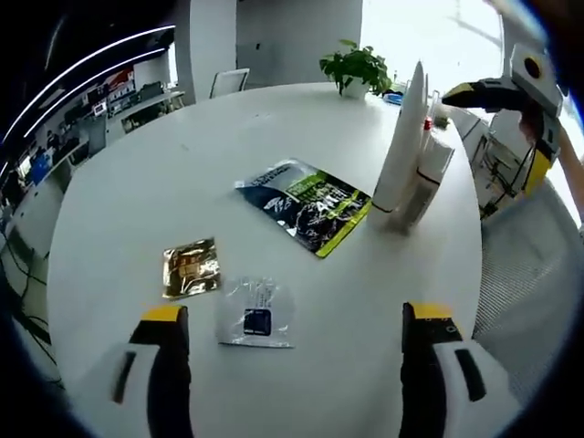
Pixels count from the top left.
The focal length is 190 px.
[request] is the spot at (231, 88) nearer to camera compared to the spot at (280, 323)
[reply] No.
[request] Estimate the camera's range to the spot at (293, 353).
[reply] Roughly 12.3 cm.
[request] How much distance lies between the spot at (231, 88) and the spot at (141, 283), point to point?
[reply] Roughly 131.7 cm.
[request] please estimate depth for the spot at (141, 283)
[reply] Roughly 14.9 cm.
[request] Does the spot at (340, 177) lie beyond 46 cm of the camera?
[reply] No.
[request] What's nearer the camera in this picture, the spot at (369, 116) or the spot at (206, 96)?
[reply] The spot at (369, 116).
